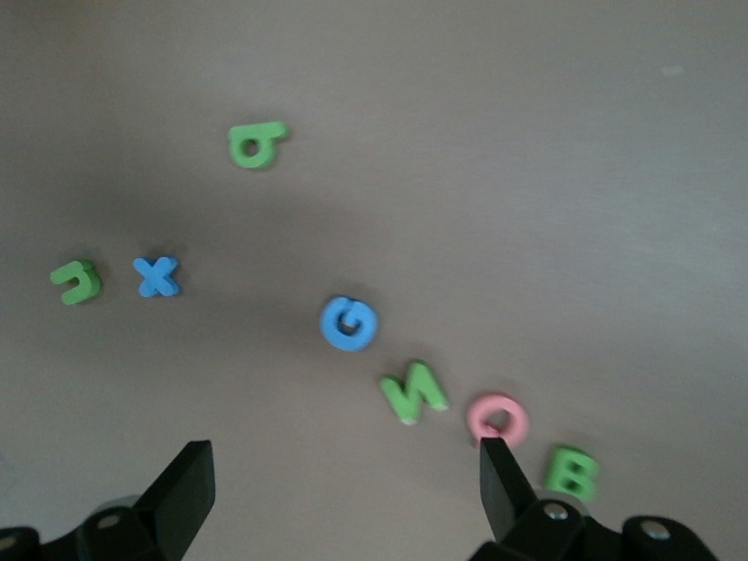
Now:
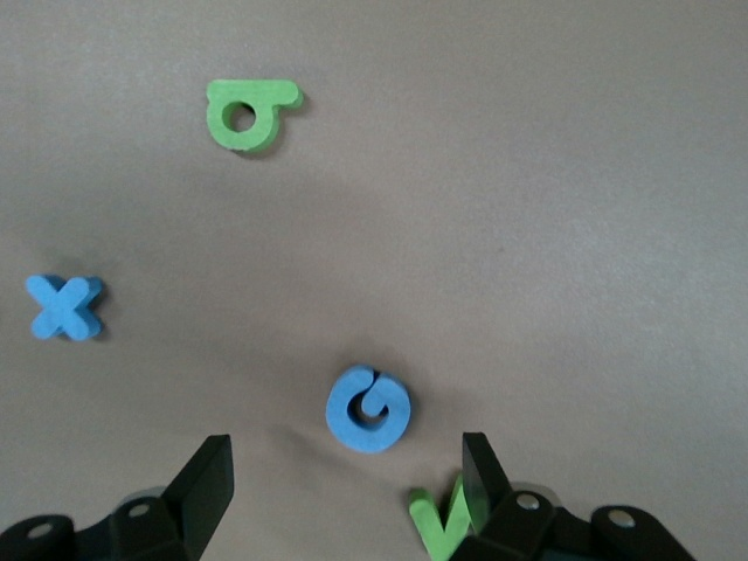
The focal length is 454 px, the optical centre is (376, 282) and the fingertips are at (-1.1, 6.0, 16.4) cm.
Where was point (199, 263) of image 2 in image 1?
[234, 241]
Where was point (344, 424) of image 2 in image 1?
[333, 333]
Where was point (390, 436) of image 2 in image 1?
[365, 339]
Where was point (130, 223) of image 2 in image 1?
[190, 220]
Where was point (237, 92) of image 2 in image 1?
[247, 133]
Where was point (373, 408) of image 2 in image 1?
[352, 322]
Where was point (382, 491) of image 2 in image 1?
[361, 375]
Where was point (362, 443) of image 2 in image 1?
[346, 345]
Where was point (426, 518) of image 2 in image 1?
[393, 391]
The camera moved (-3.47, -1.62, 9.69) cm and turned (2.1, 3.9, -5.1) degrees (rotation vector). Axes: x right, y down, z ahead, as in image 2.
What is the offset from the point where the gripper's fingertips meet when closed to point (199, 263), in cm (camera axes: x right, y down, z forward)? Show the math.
In image 1: (234, 241)
Lens distortion: small
Without the rotation = (234, 241) rotated by (-2.1, -3.9, 5.1) degrees = (203, 243)
Disparity in y = 243 - 263 = -20 px
Pixels from centre = 243 - 282 = -39 px
Depth = (focal length × move down - pixels from centre × move ahead) / disparity = (454 × (-1.62) - (-39) × 9.69) / (-20) = (-735.48 - (-377.91)) / (-20) = -357.57 / (-20) = 17.9 cm
Right of the camera = (x - centre x) × depth / focal length = (199 - 376) × 17.9 / 454 = -7.0 cm
Down from the camera = (y - centre y) × depth / focal length = (263 - 282) × 17.9 / 454 = -0.7 cm
From the fingertips = (right, down, depth) - fingertips = (-7.0, -0.7, 17.9) - (-1.1, 6.0, 16.4) = (-5.9, -6.7, 1.5) cm
If I closed now, would that point be between the fingertips? no
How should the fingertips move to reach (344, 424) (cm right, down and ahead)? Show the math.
In image 1: (333, 333)
Lens distortion: small
Without the rotation = (333, 333) rotated by (-2.1, -3.9, 5.1) degrees = (296, 345)
Disparity in y = 345 - 424 = -79 px
Pixels from centre = 345 - 282 = 63 px
Depth = (focal length × move down - pixels from centre × move ahead) / disparity = (454 × (-1.62) - 63 × 9.69) / (-79) = (-735.48 - 610.47) / (-79) = -1345.95 / (-79) = 17.0 cm
Right of the camera = (x - centre x) × depth / focal length = (344 - 376) × 17.0 / 454 = -1.2 cm
Down from the camera = (y - centre y) × depth / focal length = (424 - 282) × 17.0 / 454 = 5.3 cm
From the fingertips = (right, down, depth) - fingertips = (-1.2, 5.3, 17.0) - (-1.1, 6.0, 16.4) = (-0.1, -0.7, 0.6) cm
If I closed now, would that point be between the fingertips? maybe
